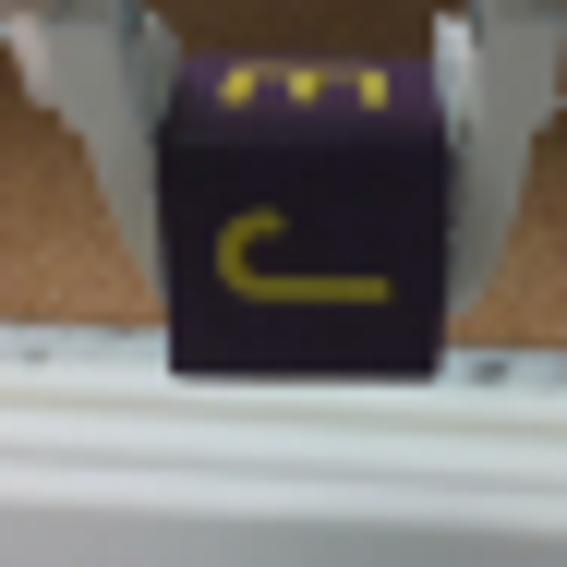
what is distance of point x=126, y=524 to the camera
I'd estimate 24.6 cm.
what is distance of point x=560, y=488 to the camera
I'd estimate 23.8 cm.
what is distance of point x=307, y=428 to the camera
I'd estimate 25.0 cm.
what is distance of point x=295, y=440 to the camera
I'd estimate 24.8 cm.
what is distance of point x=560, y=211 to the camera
I'd estimate 29.7 cm.
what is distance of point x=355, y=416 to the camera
I'd estimate 25.2 cm.
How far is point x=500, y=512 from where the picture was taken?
Somewhere near 23.7 cm.
